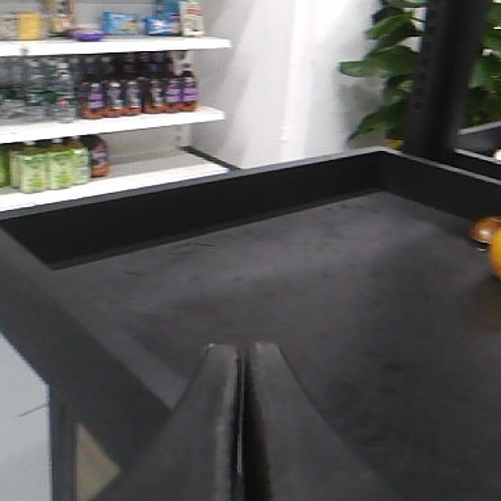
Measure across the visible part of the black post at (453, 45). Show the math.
True span ≈ 9.2 cm
Edge pixels: (423, 41), (478, 50)
Span in pixels = √((478 − 423)² + (50 − 41)²) = 56 px
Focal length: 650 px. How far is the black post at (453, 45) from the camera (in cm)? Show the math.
Depth = focal length × true span ÷ span in pixels = 650 × 9.2 ÷ 56 = 106.8 cm
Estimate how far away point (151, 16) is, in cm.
287.7
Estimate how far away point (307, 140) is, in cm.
287.7
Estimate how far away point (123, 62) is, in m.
2.74
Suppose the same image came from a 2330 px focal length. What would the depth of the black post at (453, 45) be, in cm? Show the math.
Depth = focal length × true span ÷ span in pixels = 2330 × 9.2 ÷ 56 = 382.8 cm
